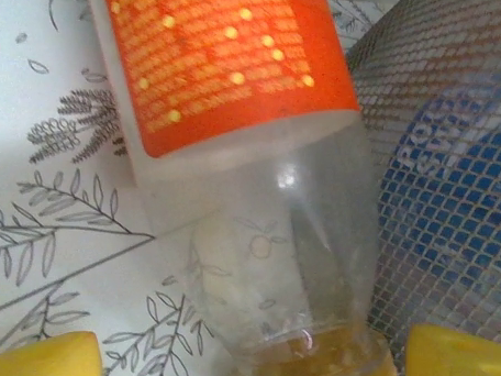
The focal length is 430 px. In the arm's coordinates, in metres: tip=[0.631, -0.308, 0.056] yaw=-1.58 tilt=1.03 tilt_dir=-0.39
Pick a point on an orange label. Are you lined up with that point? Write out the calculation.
Orange label: pixel (216, 28)
Spot straight below the gripper: (196, 360)
Gap right in the image ≈ -0.024 m, after correcting for the viewing angle (in raw pixels, the point is right of the landing spot)
Gap up in the image ≈ 0.057 m
Image right, in the arm's axes = (cos(yaw), sin(yaw)) = (cos(-1.58), sin(-1.58)) = (-0.009, -1.000)
Image up, in the arm's axes = (-sin(yaw), cos(yaw)) = (1.000, -0.009)
Move = gap right · image right + gap up · image up = -0.024 · (-0.009, -1.000) + 0.057 · (1.000, -0.009) = (0.057, 0.023) m
Target = tip + move = (0.631, -0.308) + (0.057, 0.023) = (0.688, -0.285) m
Distance to move = √(0.057² + 0.023²) = 0.061 m
Lined up (within 0.02 m)? 0.061 ≥ 0.02, so no
